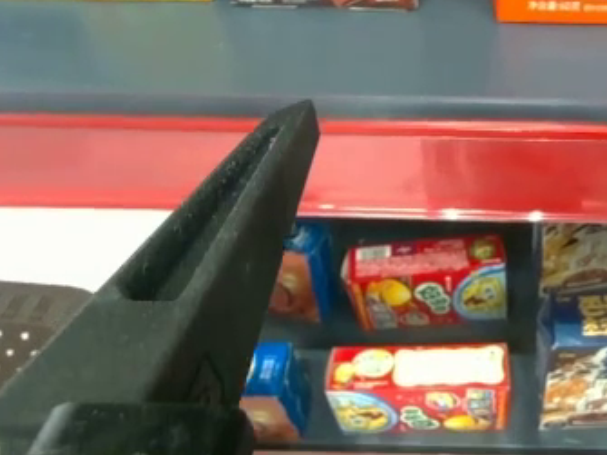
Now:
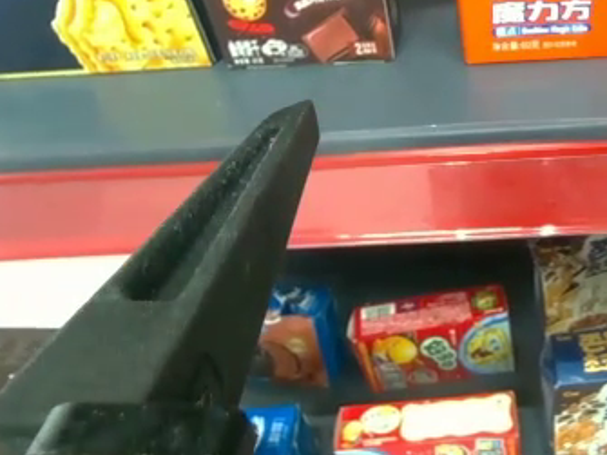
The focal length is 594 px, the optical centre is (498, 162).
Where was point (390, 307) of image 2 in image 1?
[386, 249]
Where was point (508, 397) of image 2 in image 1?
[501, 349]
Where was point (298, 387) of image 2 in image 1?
[289, 318]
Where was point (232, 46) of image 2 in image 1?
out of view
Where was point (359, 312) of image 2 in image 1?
[354, 253]
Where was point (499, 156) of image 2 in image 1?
[531, 134]
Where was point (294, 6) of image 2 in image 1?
out of view
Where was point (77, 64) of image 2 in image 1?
out of view
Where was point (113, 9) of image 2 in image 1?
out of view
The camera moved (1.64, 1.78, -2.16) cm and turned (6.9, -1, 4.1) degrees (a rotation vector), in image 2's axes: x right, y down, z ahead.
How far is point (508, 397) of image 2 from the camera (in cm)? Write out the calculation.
Same point in image 1: (501, 349)
Lens distortion: small
Without the rotation = (501, 349) rotated by (-6.9, 1, -4.1) degrees = (528, 430)
Shift in y = 430 - 397 = 33 px
Pixels from centre = 430 - 162 = 268 px
Depth = (focal length * move down - pixels from centre * move ahead) / shift = (594 * 1.78 - 268 * (-2.16)) / 33 = (1057.32 - (-578.88)) / 33 = 1636.2 / 33 = 49.6 cm
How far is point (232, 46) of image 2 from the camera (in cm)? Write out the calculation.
Same point in image 1: out of view, so can't triangulate
Estimated depth: about 29.5 cm
